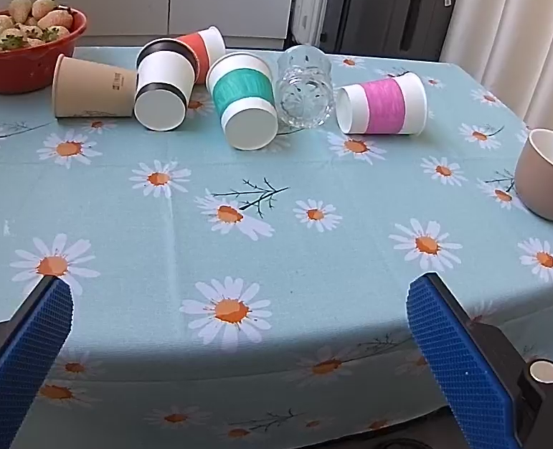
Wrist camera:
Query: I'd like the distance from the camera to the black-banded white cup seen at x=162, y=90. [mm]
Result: 415 millimeters
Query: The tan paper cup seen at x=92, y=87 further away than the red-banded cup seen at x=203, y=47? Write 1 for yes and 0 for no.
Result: 0
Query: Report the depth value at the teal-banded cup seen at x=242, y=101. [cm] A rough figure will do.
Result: 42 centimeters
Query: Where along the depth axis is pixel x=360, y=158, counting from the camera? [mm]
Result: 469 millimeters
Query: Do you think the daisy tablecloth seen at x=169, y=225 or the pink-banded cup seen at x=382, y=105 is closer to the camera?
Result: the daisy tablecloth
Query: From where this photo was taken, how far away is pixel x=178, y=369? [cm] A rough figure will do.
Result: 28 centimeters
